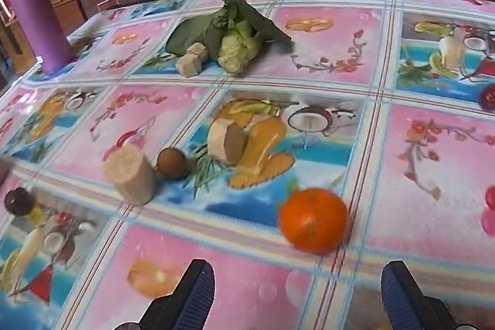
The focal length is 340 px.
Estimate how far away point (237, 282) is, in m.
0.17
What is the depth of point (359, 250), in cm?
17.3
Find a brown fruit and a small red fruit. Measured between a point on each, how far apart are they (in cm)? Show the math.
Brown fruit: pixel (172, 162), depth ≈ 21.1 cm
Small red fruit: pixel (492, 97), depth ≈ 22.6 cm
Offset in the image plane ≈ 24.3 cm
Depth offset = 22.6 - 21.1 = 1.5 cm
Total distance = √(offset in the image plane² + depth offset²) = √(24.3² + 1.5²) = 24.3 cm
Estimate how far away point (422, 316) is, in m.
0.08
